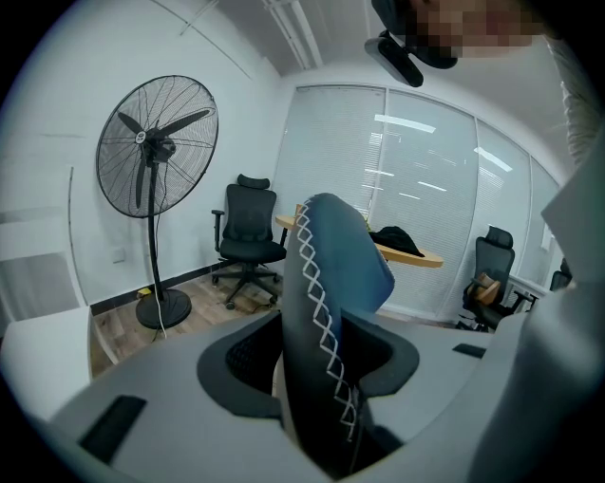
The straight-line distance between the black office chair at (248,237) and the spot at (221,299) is 60.6cm.
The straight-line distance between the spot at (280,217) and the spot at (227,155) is 100.9cm.
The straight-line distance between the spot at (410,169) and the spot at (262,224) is 151.8cm.
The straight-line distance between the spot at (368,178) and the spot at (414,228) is 62.4cm.
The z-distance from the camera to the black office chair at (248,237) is 133.4cm.
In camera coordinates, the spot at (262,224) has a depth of 139.5cm.
